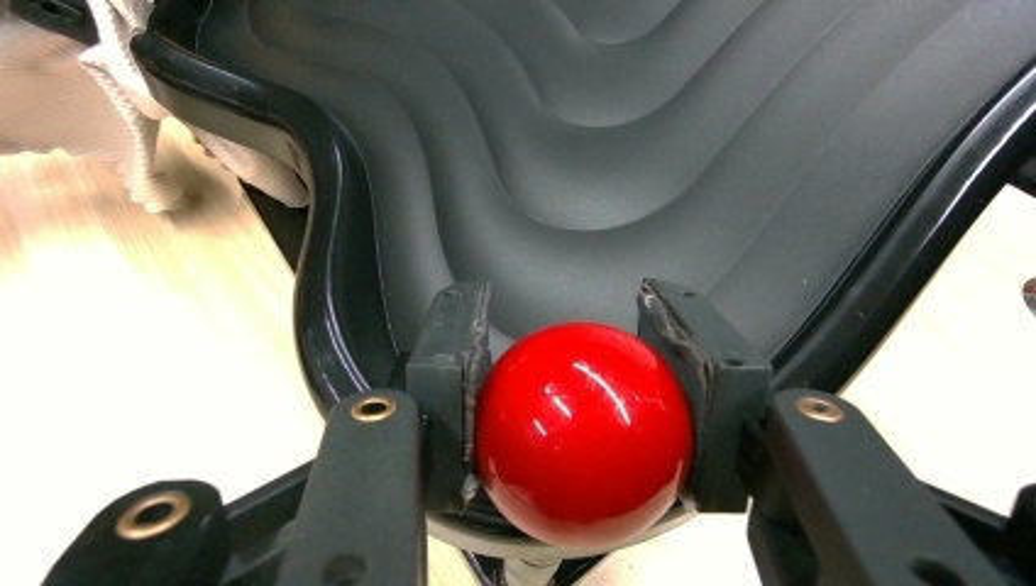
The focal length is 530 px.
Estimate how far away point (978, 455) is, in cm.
22.7
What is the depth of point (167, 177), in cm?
27.8
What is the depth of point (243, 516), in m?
0.06
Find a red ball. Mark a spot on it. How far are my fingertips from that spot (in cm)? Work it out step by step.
Where the fingertips would meet: at (559, 323), depth ≈ 11.2 cm
Red ball: at (585, 426), depth ≈ 7.2 cm
Ahead = object depth - fingertip depth = 7.2 - 11.2 = -4.0 cm
Right of the fingertips ≈ 0.0 cm
Down from the fingertips ≈ 1.1 cm
Distance = √(ahead² + right² + down²) = √((-4.0)² + 0.0² + 1.1²) = 4.1 cm
